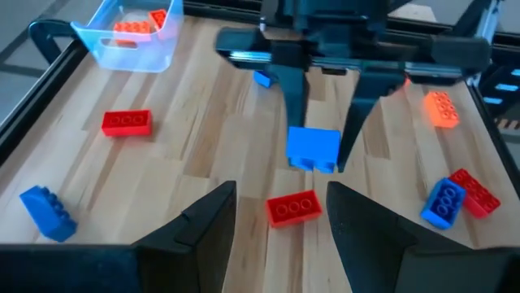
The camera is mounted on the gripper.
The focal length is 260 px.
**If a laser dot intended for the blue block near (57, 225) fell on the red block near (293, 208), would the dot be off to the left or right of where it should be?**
right

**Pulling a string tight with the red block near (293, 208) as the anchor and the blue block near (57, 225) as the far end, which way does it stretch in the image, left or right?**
left

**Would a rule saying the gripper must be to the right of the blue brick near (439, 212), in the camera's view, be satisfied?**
no

